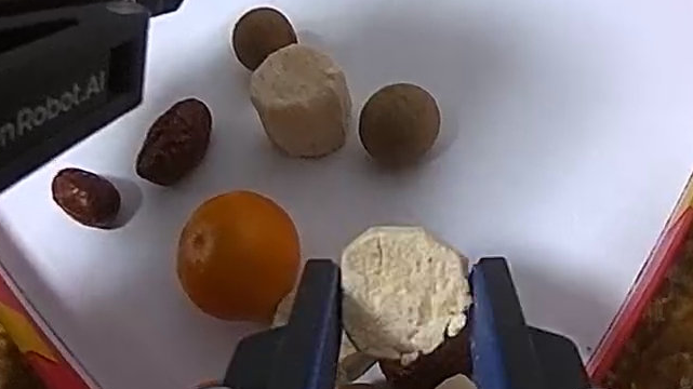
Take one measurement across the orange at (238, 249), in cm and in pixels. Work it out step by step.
True span: about 3.3 cm
Edge pixels: (234, 318), (242, 190)
Span in the image = sqrt((242 - 234)^2 + (318 - 190)^2) = 128 px
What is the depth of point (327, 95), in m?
0.182
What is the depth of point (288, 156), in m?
0.204
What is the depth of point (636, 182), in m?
0.178
